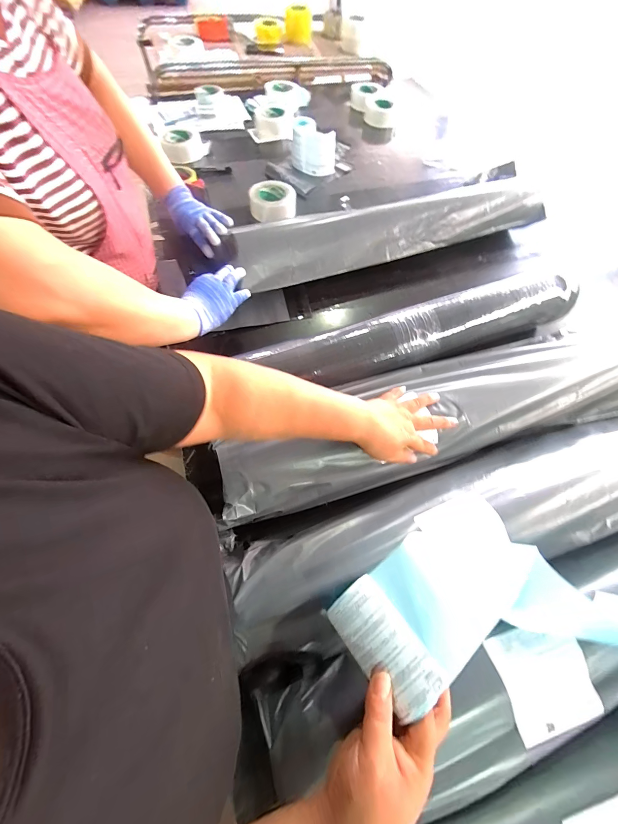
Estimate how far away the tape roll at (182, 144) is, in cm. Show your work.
Endpoints: (161, 146), (209, 146)
Actual size ≈ 15.2 cm
Size in pixels = 209 - 161 = 48 px
Focal length ≈ 300 px
Depth = focal length × actual size / size in pixels = 300 × 15.2 / 48 = 95.0 cm
